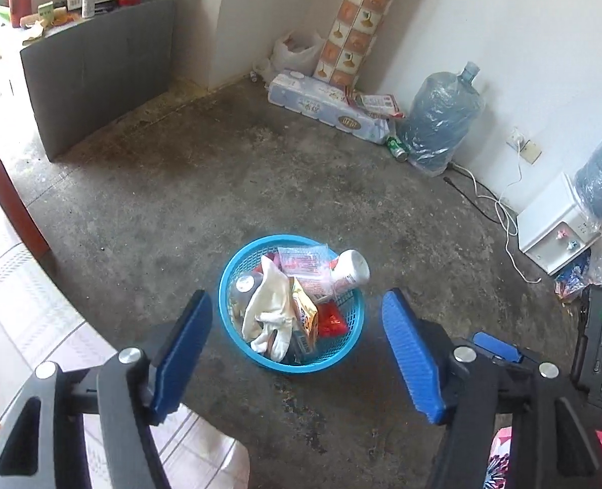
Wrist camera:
What's the depth of point (184, 253) in this frame? A rough figure will do. 733 mm
Tell me the distance from the viewpoint to point (56, 135). A rough figure will do. 694 mm
how far between point (157, 44) and point (56, 135)
A rough figure will do. 457 mm
Which sits closer to the camera, point (140, 371) or point (345, 114), in this frame? point (140, 371)
